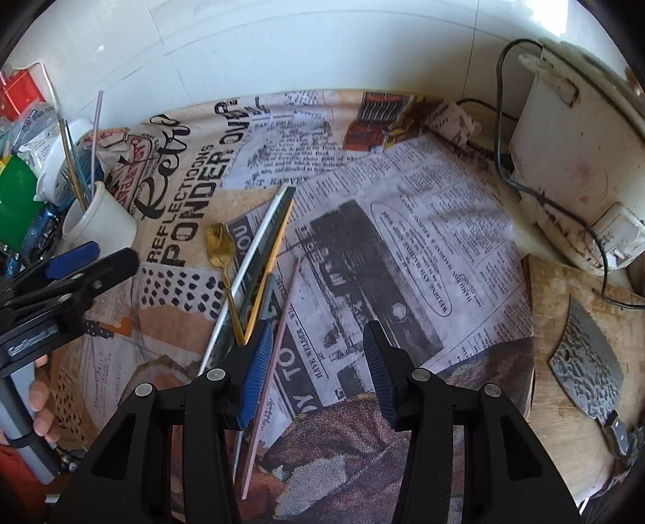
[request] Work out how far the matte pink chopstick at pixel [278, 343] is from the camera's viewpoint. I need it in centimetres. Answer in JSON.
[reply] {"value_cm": 20.1}
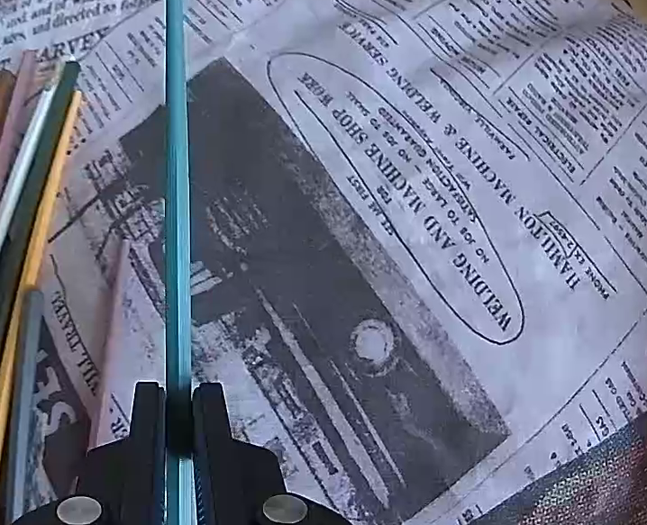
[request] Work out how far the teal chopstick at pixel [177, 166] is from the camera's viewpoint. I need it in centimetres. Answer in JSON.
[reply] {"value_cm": 13.7}
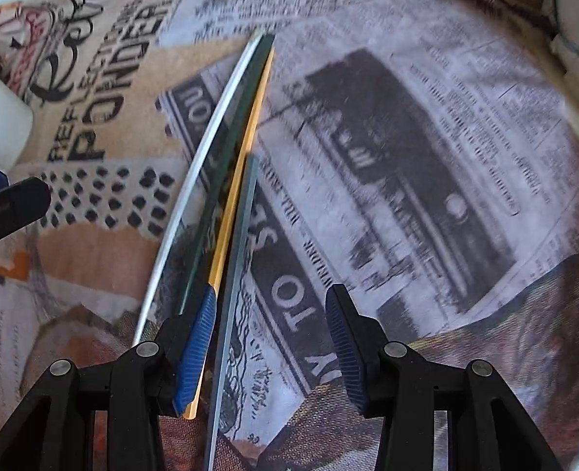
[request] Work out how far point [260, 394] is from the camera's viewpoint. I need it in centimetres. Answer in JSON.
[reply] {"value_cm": 13.4}
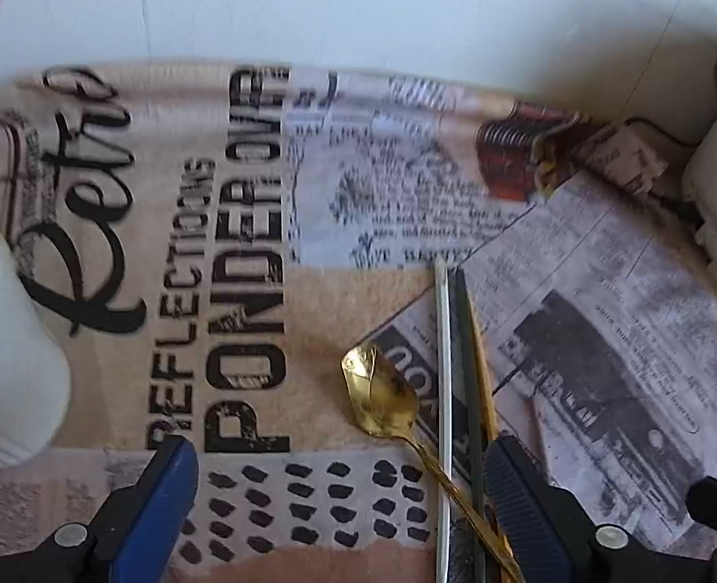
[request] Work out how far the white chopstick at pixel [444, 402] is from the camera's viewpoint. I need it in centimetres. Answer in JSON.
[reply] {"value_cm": 23.0}
